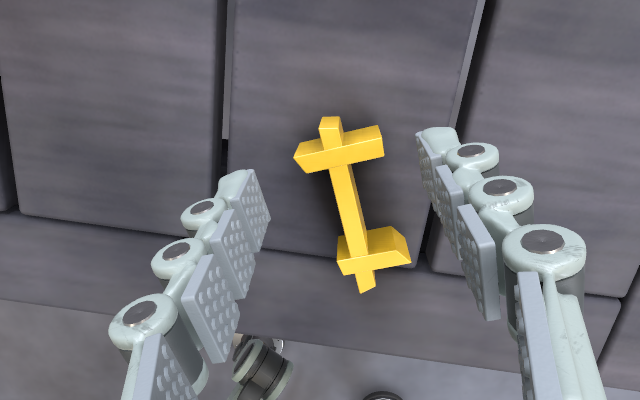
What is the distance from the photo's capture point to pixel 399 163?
0.675ft

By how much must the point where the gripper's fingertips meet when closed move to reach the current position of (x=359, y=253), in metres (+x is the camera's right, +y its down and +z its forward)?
(0.011, 0.024, 0.045)

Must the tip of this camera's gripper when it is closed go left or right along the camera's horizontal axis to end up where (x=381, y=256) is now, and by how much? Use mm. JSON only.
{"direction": "right", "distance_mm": 20}

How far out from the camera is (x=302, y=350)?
80.9cm

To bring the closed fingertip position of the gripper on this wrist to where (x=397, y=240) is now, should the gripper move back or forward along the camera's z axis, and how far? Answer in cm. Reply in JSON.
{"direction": "forward", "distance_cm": 5.5}

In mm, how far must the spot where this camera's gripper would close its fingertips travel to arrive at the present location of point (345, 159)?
34

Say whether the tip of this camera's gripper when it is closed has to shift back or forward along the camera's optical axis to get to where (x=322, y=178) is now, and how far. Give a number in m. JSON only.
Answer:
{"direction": "forward", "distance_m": 0.061}

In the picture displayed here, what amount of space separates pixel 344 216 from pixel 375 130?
0.128ft

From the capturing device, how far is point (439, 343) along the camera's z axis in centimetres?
24.0

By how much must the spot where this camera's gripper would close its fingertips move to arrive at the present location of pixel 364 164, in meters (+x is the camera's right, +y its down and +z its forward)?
(0.014, -0.017, 0.057)

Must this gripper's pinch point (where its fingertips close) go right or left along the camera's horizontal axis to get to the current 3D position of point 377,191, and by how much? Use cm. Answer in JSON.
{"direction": "right", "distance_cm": 2.1}

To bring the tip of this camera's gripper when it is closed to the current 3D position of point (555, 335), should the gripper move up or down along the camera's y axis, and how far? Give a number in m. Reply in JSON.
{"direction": "down", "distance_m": 0.021}

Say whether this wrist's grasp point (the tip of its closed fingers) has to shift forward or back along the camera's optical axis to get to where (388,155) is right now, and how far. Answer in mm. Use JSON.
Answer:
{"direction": "forward", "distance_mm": 55}

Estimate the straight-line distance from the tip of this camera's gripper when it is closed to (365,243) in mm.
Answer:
49

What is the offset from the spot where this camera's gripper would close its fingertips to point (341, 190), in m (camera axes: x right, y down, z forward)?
(0.002, -0.004, 0.035)

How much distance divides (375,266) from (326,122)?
0.218 ft

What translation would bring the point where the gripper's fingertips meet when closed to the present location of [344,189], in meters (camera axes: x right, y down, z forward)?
(0.004, -0.004, 0.035)

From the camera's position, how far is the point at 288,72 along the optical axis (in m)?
0.194

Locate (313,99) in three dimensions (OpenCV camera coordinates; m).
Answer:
(-0.003, -0.045, 0.197)
